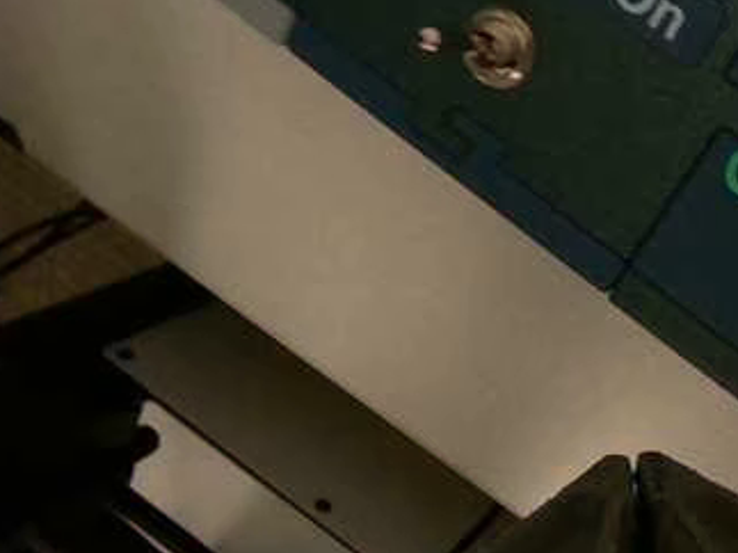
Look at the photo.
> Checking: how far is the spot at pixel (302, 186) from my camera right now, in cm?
36.2 cm
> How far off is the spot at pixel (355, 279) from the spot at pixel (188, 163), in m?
0.080 m
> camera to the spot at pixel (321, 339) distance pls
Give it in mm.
382 mm
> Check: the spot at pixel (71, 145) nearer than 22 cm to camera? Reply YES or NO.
NO
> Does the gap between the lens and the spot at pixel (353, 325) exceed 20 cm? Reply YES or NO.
YES
